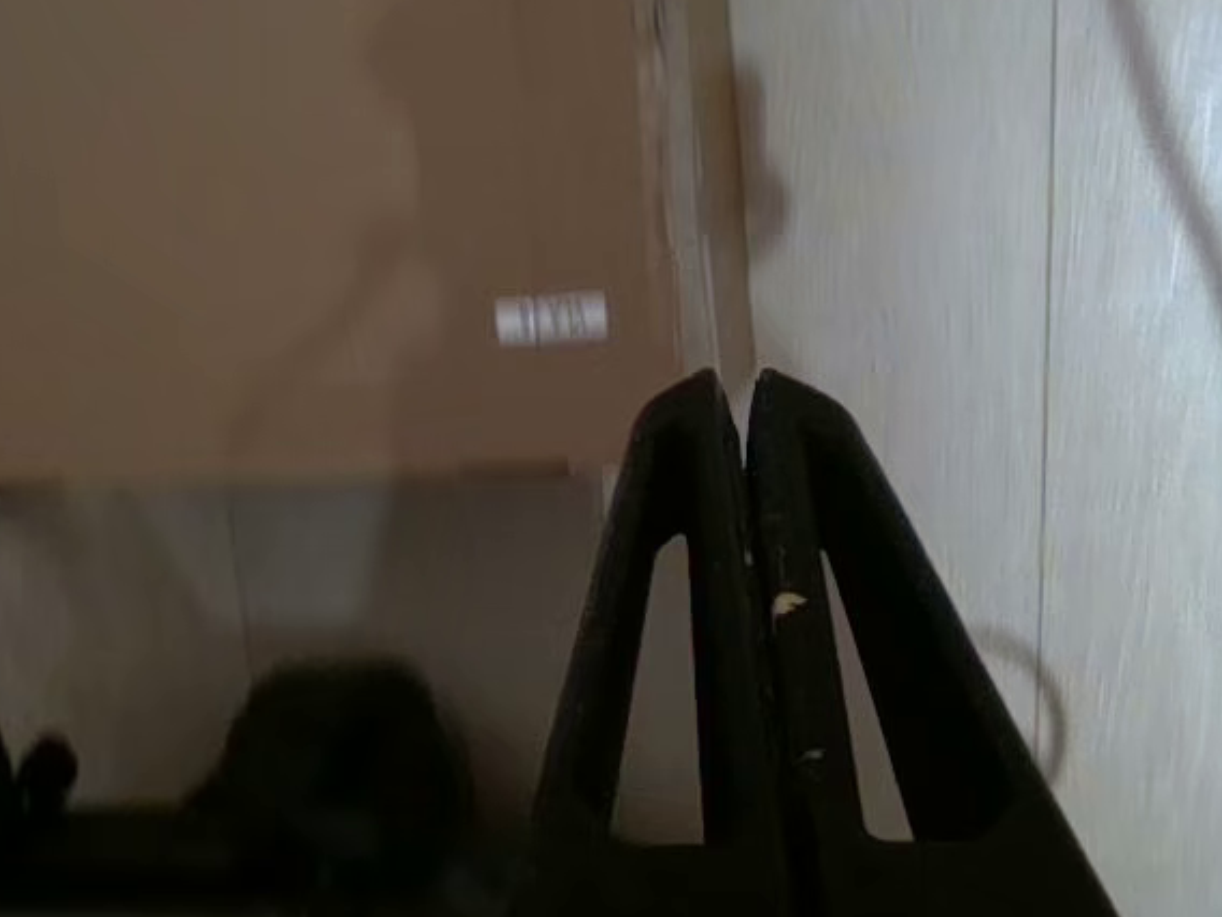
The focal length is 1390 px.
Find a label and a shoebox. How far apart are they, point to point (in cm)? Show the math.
Label: pixel (549, 317), depth ~ 48.9 cm
Shoebox: pixel (214, 74), depth ~ 50.9 cm
Offset across the image ~ 15.5 cm
Depth offset = 50.9 - 48.9 = 2.0 cm
Total distance = sqrt(offset across the image**2 + depth offset**2) = sqrt(15.5**2 + 2.0**2) = 15.6 cm
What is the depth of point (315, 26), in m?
0.50
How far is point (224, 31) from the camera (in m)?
0.51
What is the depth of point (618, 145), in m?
0.47
